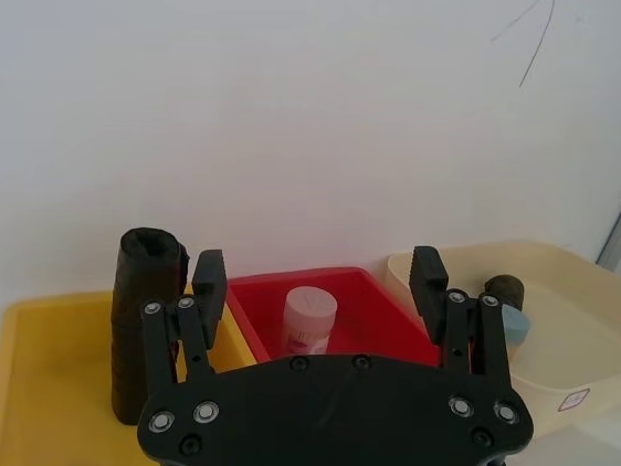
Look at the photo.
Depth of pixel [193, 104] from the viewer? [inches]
14.2in
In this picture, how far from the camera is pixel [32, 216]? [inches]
13.9in
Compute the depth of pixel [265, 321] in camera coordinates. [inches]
19.0in
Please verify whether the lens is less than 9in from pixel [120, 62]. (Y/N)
N
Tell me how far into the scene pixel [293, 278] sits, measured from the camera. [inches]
19.0in
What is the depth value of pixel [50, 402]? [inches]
14.2in
